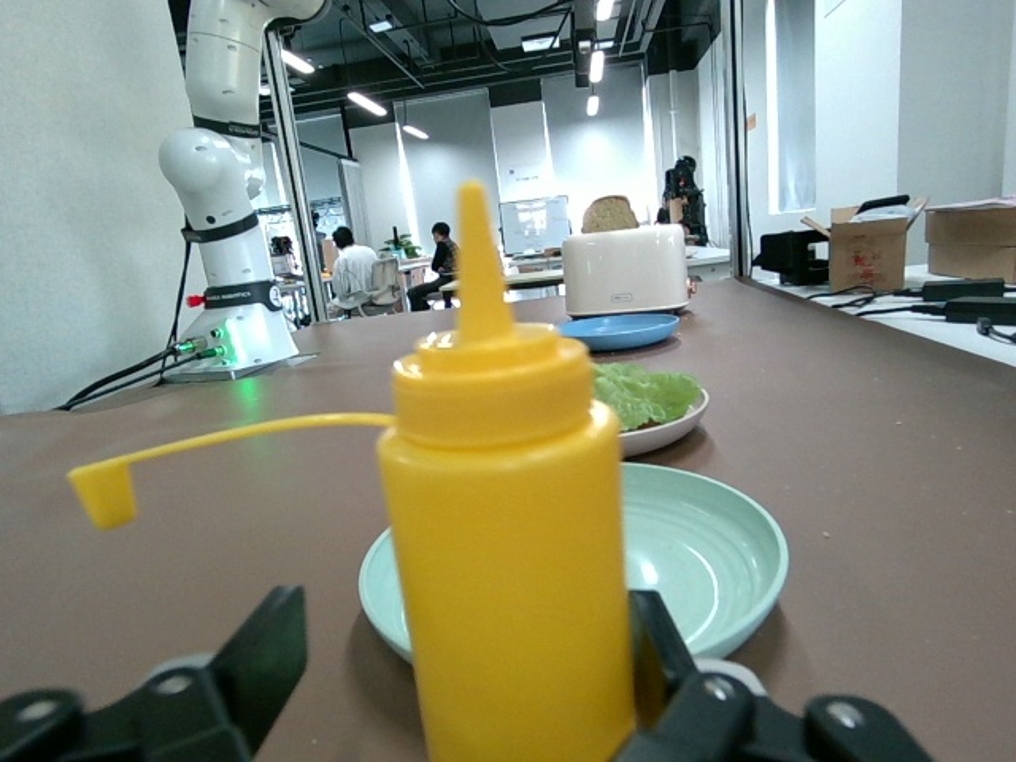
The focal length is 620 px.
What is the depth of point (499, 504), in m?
0.101
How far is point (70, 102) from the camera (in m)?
1.154
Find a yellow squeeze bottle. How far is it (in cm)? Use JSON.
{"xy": [500, 523], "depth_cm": 10.2}
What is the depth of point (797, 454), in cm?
43.4
